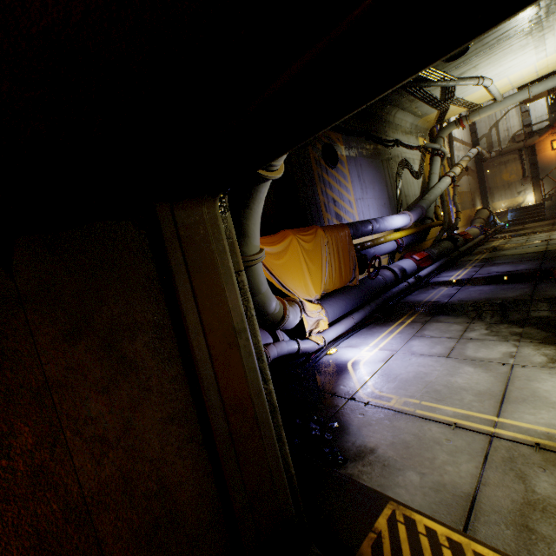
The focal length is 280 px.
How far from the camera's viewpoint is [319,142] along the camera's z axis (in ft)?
29.0

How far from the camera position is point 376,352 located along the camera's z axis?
4.82 metres

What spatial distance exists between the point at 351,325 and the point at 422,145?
14.2 metres

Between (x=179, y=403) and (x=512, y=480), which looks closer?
(x=179, y=403)

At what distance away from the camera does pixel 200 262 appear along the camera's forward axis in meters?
1.46

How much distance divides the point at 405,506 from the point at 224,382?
1773mm

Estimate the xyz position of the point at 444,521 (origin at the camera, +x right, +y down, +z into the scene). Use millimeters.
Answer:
(1148, 1682, 1919)

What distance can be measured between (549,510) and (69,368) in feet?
9.71

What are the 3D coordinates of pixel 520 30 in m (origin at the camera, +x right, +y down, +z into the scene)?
(7.74, -7.88, 8.87)

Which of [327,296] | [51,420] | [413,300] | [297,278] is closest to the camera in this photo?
[51,420]

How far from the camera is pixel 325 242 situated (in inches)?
252

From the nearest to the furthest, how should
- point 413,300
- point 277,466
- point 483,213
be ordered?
point 277,466 → point 413,300 → point 483,213

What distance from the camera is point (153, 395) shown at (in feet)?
4.22

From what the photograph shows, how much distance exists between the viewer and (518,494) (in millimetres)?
1979

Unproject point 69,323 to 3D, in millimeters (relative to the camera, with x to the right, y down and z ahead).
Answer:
(-828, 181, 1102)

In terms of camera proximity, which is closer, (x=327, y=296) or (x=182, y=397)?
(x=182, y=397)

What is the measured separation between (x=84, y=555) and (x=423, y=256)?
37.8ft

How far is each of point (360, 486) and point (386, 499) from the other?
0.73 ft

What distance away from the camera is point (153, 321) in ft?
4.33

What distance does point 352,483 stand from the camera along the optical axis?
2.36 m

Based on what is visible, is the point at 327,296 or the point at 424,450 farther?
the point at 327,296

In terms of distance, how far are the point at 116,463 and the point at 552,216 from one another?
29130mm

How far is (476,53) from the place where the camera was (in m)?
9.57
